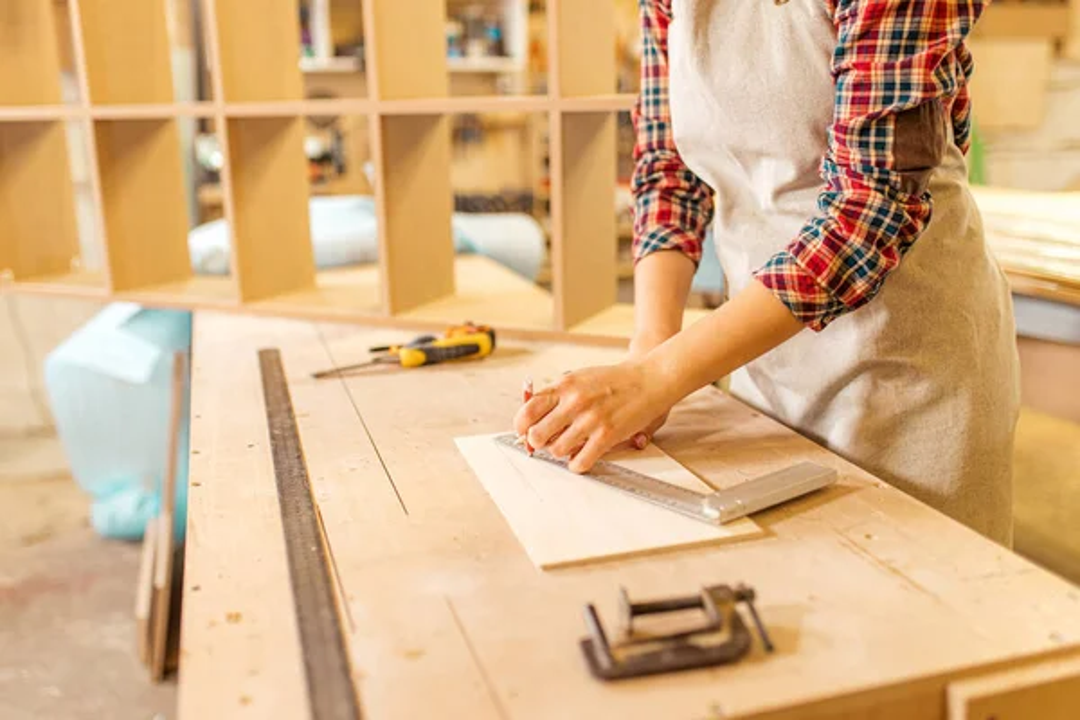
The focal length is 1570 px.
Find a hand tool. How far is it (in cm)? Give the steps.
Location: (701, 501)
Endpoints: (495, 440), (830, 483)
Size in the image = sqrt((830 - 495)**2 + (483 - 440)**2) = 338 px
Actual size ~ 27.7 cm
Distance = focal length * actual size / size in the image = 1570 * 27.7 / 338 = 128.7 cm
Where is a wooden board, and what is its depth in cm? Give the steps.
Location: (589, 508)
Endpoints: (481, 483), (758, 533)
Size in the image = sqrt((758 - 481)**2 + (533 - 483)**2) = 281 px
Actual size ~ 22.9 cm
Distance = focal length * actual size / size in the image = 1570 * 22.9 / 281 = 127.9 cm
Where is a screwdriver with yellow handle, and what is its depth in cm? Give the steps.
Location: (429, 351)
Endpoints: (312, 375), (494, 339)
Size in the image = sqrt((494 - 312)**2 + (375 - 339)**2) = 186 px
Actual size ~ 20.6 cm
Distance = focal length * actual size / size in the image = 1570 * 20.6 / 186 = 173.9 cm
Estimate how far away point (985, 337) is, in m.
1.469
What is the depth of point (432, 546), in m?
1.239
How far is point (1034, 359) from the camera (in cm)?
232.2
